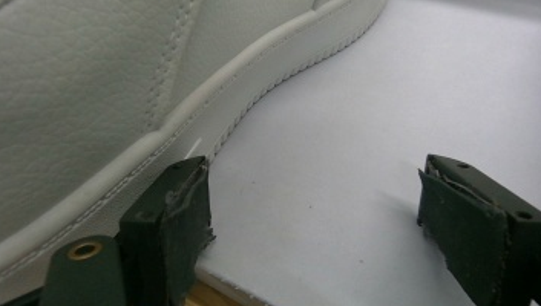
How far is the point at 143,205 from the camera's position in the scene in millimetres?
67

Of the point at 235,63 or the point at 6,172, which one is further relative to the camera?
the point at 235,63

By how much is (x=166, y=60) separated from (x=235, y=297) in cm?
6.0

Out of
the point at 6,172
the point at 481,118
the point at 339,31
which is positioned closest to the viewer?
the point at 6,172

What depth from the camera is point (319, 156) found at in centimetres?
12.3

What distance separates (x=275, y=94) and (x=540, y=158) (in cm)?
10.5

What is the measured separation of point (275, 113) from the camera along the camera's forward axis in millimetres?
139

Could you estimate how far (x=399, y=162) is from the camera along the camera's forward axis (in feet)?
0.39

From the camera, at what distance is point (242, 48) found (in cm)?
11.0

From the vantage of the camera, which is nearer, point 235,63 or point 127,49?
point 127,49

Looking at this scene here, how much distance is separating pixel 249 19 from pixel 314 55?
55 mm

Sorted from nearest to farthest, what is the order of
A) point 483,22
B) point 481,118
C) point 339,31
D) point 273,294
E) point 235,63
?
point 273,294 → point 235,63 → point 481,118 → point 339,31 → point 483,22

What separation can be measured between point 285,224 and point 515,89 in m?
0.12

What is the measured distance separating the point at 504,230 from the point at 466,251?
13mm

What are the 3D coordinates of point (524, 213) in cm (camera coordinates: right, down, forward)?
(4.8, 1.1, 6.0)

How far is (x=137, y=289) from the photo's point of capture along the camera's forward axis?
0.210 feet

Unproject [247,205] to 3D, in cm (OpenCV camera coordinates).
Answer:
(-0.7, 1.7, 11.0)

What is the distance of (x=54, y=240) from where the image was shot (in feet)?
0.22

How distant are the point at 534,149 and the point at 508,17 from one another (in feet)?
0.33

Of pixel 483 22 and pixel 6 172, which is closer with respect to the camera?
pixel 6 172

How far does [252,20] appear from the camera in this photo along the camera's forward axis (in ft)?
0.35

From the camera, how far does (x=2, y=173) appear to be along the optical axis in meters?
0.06

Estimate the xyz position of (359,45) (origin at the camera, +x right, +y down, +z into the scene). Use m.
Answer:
(0.045, -0.055, 0.168)
